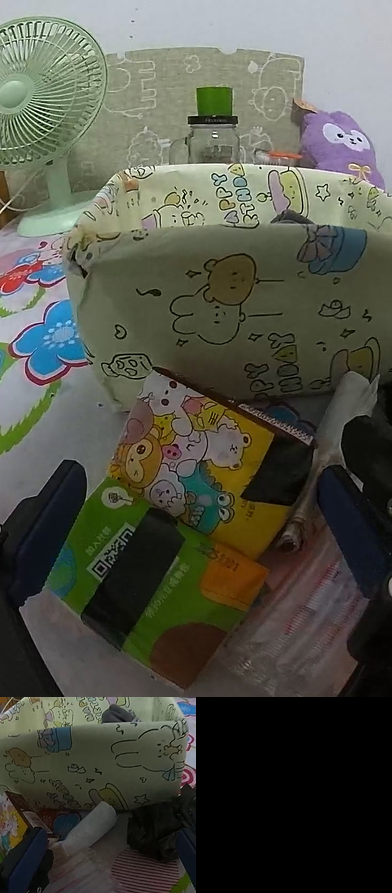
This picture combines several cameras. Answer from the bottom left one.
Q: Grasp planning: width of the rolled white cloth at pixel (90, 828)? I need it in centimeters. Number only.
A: 2.2
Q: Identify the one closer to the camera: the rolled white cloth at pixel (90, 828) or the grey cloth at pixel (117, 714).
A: rolled white cloth
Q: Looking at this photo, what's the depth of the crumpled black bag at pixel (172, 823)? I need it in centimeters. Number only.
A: 13.1
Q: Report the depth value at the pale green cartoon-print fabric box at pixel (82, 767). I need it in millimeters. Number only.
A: 144
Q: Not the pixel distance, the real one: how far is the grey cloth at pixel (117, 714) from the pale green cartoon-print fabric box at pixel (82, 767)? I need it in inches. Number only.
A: 4.5
